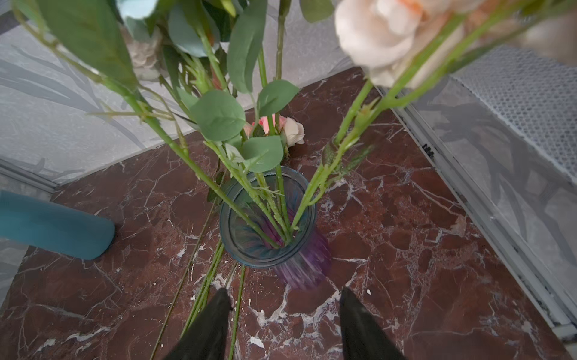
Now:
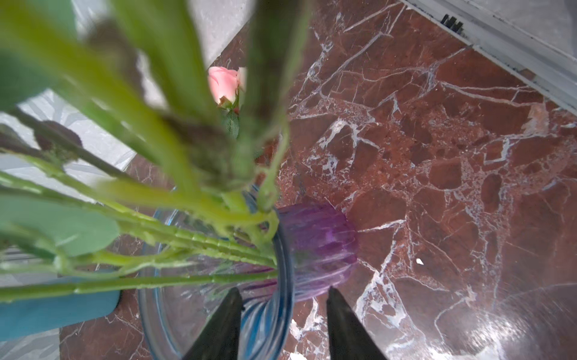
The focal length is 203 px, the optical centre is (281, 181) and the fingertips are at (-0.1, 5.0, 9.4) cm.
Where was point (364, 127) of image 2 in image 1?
[357, 189]
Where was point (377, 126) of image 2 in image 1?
[366, 192]
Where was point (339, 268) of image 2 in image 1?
[313, 277]
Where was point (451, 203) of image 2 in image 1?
[399, 259]
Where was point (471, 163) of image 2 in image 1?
[417, 237]
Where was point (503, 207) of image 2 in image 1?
[429, 272]
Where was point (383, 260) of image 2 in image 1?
[344, 283]
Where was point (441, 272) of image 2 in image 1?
[381, 303]
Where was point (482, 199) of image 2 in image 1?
[418, 263]
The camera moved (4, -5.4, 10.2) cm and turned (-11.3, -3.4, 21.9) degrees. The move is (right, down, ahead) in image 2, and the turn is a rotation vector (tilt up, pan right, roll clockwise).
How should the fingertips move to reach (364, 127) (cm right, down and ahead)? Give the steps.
In image 1: (357, 189)
Lens distortion: small, but non-square pixels can throw off triangulation
Estimated depth ~ 29.4 cm
Right of the camera ~ 12.1 cm
Down from the camera ~ -7.4 cm
From the fingertips = (right, down, depth) - fingertips = (12.1, -7.4, 29.4) - (-0.1, 5.0, 9.4) = (12.2, -12.4, 20.0) cm
Between the fingers? no
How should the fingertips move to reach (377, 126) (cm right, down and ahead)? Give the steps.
In image 1: (366, 192)
Lens distortion: small, but non-square pixels can throw off triangulation
Estimated depth ~ 28.7 cm
Right of the camera ~ 13.6 cm
Down from the camera ~ -7.3 cm
From the fingertips = (right, down, depth) - fingertips = (13.6, -7.3, 28.7) - (-0.1, 5.0, 9.4) = (13.7, -12.3, 19.3) cm
Between the fingers? no
